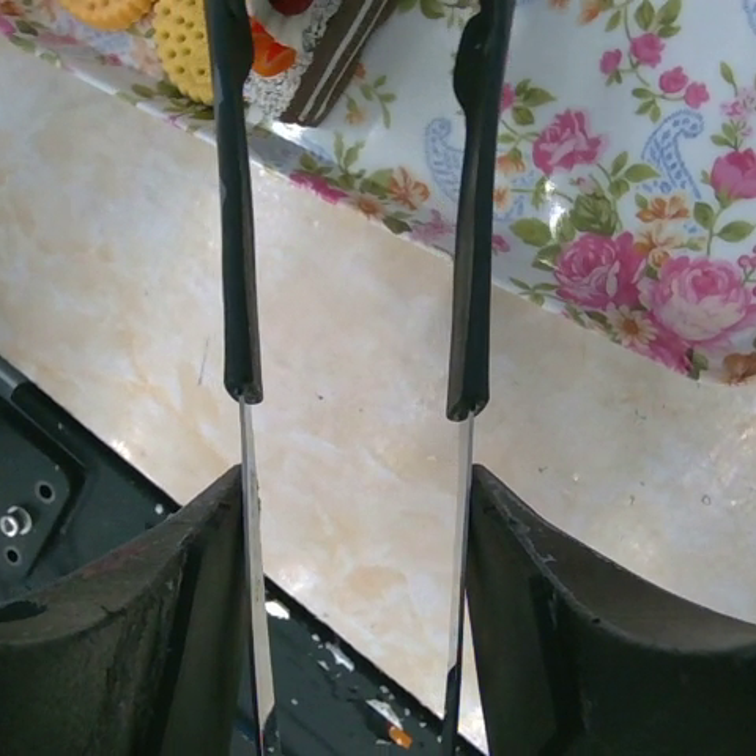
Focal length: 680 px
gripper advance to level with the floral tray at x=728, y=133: 9.8 centimetres
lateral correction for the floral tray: Right
